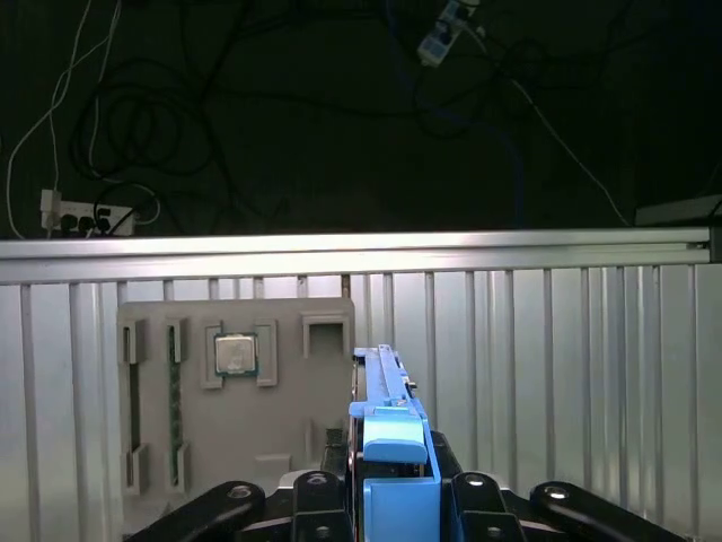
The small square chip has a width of 3.4 centimeters.
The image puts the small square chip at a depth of 38.5 centimeters.
